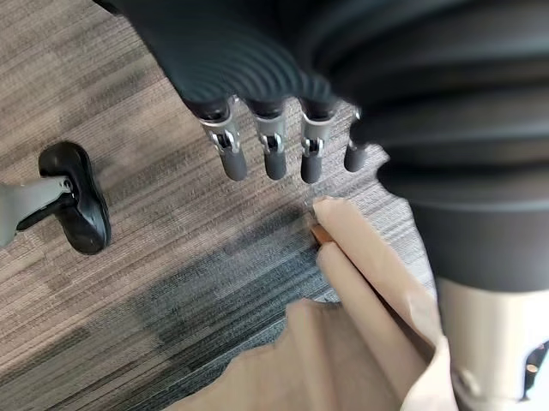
What's the z-distance of the point at [31, 326] from the camera?
a: 20.2 inches
b: 5.1 inches
c: 12.8 inches
d: 8.1 inches
a
Please tell me the depth of the point at [9, 137] as seen from the camera.
a: 17.3 inches
b: 29.0 inches
a
Which lies at a shorter distance from the camera: the point at [190, 202] or the point at [258, 76]?
a: the point at [258, 76]
b: the point at [190, 202]
a
How far off is the point at [455, 243] from whoever took this picture?
a: 1.2 inches
b: 0.3 inches
c: 0.6 inches
d: 2.3 inches
d
